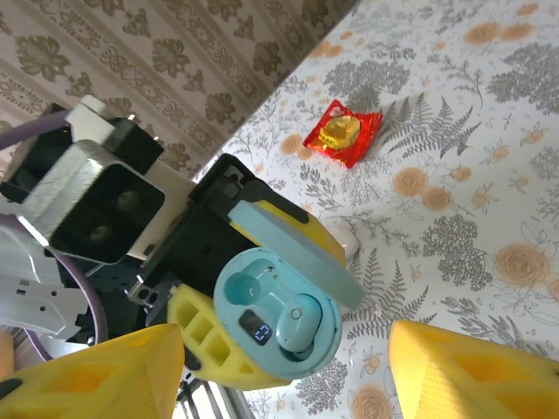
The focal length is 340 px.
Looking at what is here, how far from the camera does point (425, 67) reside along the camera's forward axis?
483 mm

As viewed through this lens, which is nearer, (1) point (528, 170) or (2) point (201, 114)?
(1) point (528, 170)

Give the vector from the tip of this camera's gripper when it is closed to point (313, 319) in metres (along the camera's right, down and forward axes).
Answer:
(0.010, 0.005, 0.034)

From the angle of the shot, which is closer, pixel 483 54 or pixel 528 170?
pixel 528 170

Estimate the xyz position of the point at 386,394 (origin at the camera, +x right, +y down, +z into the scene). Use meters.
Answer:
(0.099, 0.176, 0.321)

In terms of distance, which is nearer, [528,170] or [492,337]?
[492,337]

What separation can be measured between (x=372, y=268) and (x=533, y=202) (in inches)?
6.72

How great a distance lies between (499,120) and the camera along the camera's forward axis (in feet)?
1.272

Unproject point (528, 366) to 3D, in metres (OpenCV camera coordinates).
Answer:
(0.048, 0.030, 0.065)

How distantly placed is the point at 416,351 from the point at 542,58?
0.469 meters

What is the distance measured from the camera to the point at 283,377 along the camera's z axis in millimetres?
129

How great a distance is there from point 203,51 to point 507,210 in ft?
1.843

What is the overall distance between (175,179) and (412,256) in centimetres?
28.1

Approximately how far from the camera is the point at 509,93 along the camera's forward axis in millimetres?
395

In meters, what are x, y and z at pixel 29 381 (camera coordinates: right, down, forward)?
(-0.048, 0.032, 0.064)

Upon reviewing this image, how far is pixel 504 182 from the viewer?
0.354 m

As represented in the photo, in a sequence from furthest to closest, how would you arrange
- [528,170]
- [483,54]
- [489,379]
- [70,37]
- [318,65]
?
1. [318,65]
2. [70,37]
3. [483,54]
4. [528,170]
5. [489,379]

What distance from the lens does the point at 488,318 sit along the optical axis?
30.6 cm

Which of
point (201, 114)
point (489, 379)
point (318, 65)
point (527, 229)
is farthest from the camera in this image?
point (201, 114)

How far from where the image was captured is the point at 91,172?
125 mm

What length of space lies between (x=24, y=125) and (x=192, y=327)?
127 millimetres

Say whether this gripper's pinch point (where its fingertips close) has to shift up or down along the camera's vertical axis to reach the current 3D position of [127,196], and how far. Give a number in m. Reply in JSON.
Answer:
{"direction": "up", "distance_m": 0.040}

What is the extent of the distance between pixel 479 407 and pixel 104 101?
2.235 ft

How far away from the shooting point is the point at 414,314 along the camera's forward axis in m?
0.341

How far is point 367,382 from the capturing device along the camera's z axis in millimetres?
335

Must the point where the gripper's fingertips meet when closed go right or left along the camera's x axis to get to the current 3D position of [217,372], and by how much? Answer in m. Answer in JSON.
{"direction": "left", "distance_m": 0.028}

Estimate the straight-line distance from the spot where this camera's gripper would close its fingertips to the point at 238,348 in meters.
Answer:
0.054
